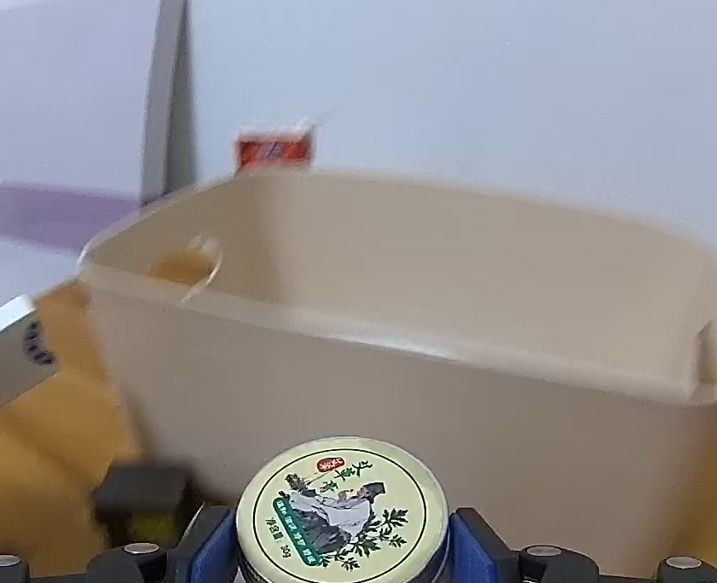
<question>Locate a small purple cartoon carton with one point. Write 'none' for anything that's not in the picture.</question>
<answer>none</answer>
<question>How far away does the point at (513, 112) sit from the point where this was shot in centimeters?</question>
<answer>61.8</answer>
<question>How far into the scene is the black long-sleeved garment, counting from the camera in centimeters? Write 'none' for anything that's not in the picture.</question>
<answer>none</answer>
